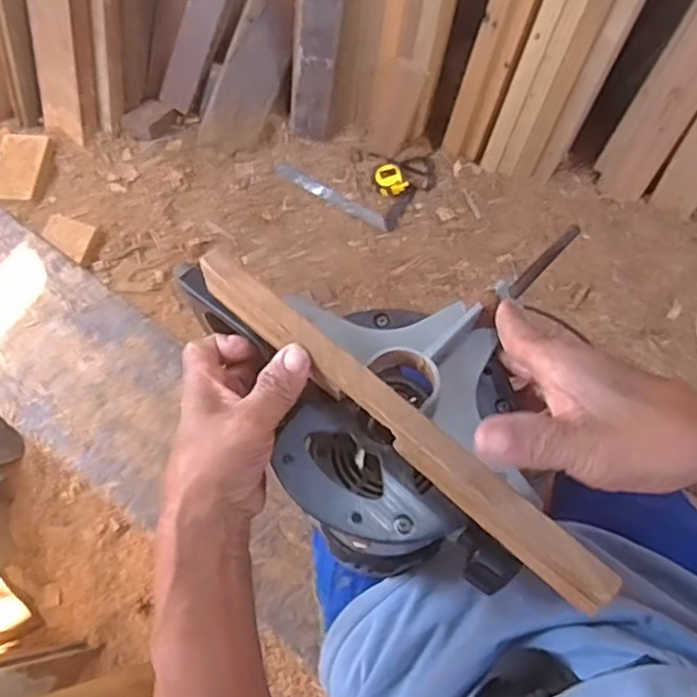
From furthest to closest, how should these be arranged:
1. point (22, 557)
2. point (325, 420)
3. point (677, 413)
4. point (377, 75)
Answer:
point (377, 75) → point (22, 557) → point (325, 420) → point (677, 413)

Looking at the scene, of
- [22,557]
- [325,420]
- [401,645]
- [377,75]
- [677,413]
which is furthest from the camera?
[377,75]

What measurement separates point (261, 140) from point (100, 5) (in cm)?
40.8

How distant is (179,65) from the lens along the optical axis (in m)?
1.48

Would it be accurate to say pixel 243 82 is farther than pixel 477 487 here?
Yes

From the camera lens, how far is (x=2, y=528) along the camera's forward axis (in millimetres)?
1134

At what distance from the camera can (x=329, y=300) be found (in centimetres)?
142.1

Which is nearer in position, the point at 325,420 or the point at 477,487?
the point at 477,487

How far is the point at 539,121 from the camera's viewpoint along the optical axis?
1.33m

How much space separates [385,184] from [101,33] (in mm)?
650

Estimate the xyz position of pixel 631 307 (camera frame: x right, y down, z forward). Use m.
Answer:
(0.591, -0.087, 1.405)

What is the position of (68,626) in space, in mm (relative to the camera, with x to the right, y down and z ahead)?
(-461, 457, 1107)

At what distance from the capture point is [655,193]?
1.36 meters

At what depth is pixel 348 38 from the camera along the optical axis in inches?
52.98

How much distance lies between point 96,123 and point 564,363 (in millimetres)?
1389

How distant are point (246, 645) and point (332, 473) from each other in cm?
11.9

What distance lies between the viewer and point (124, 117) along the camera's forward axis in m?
1.49

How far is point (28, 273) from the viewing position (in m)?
0.81

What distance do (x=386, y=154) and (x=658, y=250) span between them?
2.008 feet

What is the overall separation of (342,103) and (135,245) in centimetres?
53.9

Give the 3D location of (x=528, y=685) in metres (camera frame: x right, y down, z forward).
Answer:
(0.110, 0.206, 0.410)

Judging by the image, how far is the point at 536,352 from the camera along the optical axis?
371 millimetres
